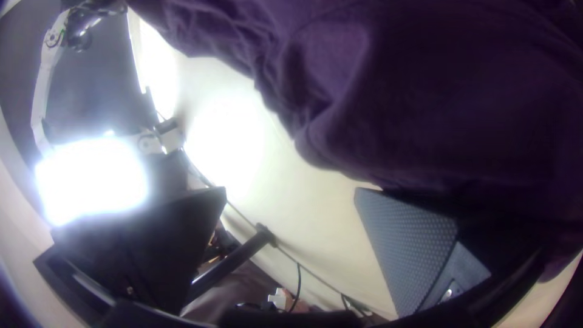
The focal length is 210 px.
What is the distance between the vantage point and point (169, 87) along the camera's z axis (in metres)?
0.388

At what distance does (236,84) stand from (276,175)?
4.19 inches

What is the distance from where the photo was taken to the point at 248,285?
588 mm

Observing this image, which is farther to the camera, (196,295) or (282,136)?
(196,295)

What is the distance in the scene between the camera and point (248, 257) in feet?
1.051

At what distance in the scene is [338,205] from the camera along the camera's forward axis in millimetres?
179

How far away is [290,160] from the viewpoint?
19.7 cm

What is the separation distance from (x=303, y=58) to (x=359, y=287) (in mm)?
299

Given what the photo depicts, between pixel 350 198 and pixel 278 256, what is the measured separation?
1.023ft

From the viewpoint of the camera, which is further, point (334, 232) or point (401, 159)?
point (334, 232)

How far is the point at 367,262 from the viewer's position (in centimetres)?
19.0

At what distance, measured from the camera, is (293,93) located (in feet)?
0.268

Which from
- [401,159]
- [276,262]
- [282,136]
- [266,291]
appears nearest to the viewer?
[401,159]

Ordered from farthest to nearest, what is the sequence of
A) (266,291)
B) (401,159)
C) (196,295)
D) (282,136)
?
(266,291) → (196,295) → (282,136) → (401,159)

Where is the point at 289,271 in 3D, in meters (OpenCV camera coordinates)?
(-0.006, 0.297, 0.402)

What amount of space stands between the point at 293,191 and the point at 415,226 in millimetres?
184

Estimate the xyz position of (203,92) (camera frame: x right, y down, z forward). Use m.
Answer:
(-0.124, -0.065, 0.268)

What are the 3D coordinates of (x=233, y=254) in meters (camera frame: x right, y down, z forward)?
(-0.102, 0.200, 0.314)

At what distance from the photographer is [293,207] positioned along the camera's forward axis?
0.238m

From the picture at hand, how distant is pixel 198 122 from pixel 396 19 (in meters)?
0.342

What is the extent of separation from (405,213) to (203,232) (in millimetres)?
63

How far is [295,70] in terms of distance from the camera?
7.7 cm

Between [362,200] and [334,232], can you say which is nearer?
[362,200]
